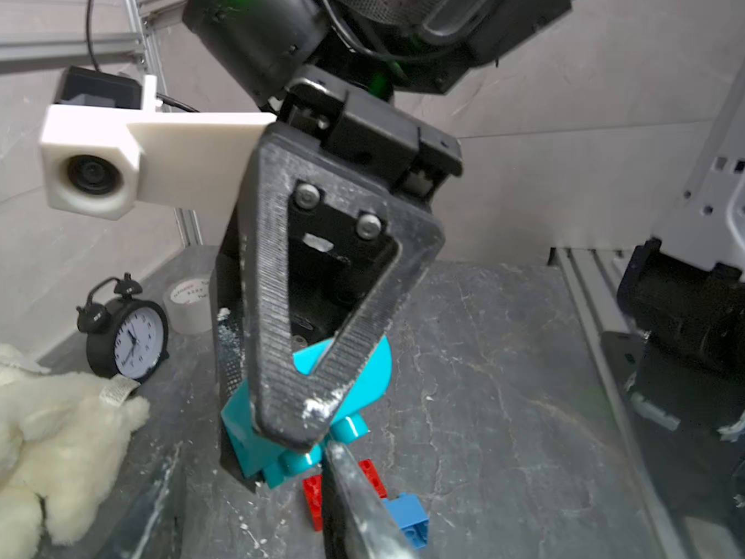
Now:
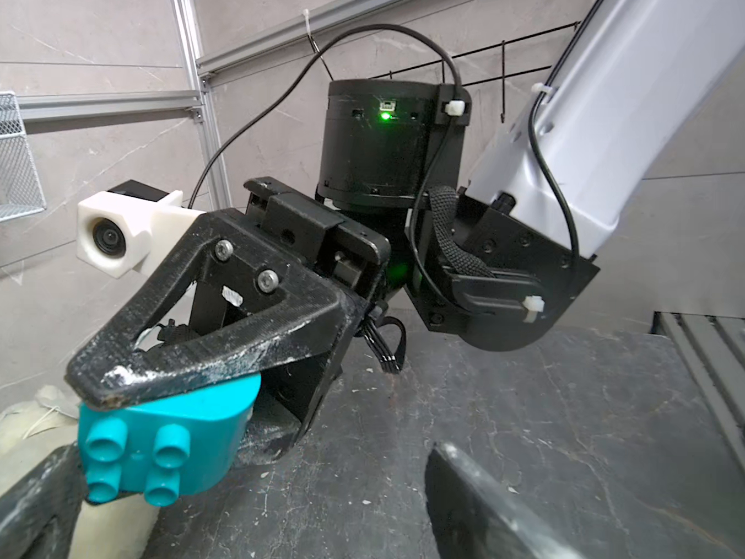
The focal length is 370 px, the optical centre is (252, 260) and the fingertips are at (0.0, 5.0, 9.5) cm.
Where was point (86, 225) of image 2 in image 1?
[58, 167]
